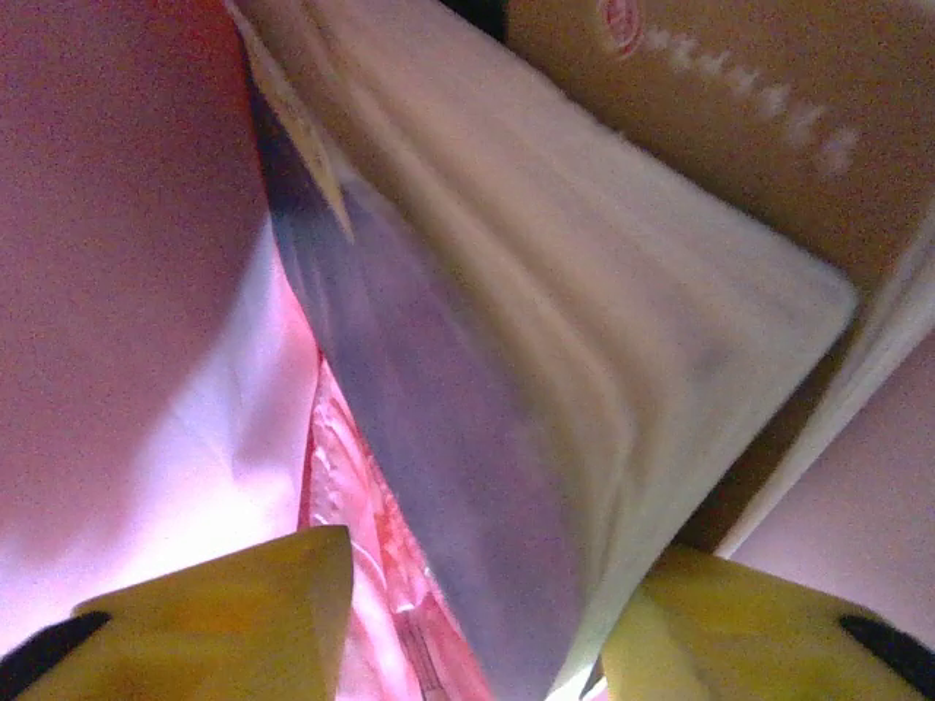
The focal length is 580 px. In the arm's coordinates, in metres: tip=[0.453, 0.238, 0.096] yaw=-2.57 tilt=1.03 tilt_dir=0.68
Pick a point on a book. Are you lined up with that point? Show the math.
Book: at (585, 292)
Going straight down, the gripper lands at: (477, 553)
Offset right in the picture: about 0.007 m
Offset up in the picture: about 0.048 m
Picture right, in the arm's axes = (cos(yaw), sin(yaw)) = (cos(-2.57), sin(-2.57)) = (-0.841, -0.541)
Picture up, in the arm's axes = (-sin(yaw), cos(yaw)) = (0.541, -0.841)
Move = offset right * picture right + offset up * picture up = 0.007 * (-0.841, -0.541) + 0.048 * (0.541, -0.841) = (0.020, -0.044) m
New position = tip + move = (0.453, 0.238) + (0.020, -0.044) = (0.473, 0.194) m
Length of the move = sqrt(0.020^2 + (-0.044)^2) = 0.048 m
Lined up (within 0.02 m)? 0.048 >= 0.02, so no
